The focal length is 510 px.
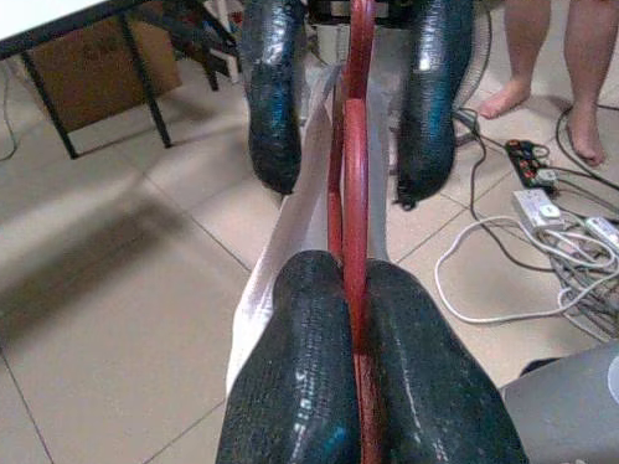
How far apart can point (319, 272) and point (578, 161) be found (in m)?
1.570

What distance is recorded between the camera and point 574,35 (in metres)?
1.293

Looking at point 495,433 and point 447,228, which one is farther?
point 447,228

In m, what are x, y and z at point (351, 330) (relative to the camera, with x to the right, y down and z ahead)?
(0.006, 0.014, 0.074)

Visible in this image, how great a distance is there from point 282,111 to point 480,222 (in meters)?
1.238

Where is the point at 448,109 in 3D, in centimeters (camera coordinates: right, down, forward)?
(3.1, -2.7, 11.1)

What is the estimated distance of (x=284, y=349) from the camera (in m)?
0.066

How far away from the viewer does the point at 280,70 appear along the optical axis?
0.113 metres

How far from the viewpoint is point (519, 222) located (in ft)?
4.138

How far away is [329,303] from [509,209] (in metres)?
1.338

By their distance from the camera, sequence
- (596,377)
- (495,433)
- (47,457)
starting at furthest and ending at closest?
(47,457)
(596,377)
(495,433)

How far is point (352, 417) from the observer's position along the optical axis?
61mm

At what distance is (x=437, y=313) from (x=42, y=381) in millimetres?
1145

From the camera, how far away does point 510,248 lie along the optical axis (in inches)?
47.57

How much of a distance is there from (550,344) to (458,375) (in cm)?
109.8

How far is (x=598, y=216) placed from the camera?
1.279 m

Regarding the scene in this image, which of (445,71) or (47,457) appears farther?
(47,457)

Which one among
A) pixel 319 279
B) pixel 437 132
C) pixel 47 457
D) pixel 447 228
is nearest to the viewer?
pixel 319 279

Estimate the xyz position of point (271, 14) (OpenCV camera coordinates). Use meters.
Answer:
(-0.009, -0.053, 0.120)

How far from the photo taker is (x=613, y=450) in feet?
1.071

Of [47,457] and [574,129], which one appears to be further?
[574,129]

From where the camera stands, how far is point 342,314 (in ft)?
0.239

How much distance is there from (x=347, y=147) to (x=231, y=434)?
0.159 feet
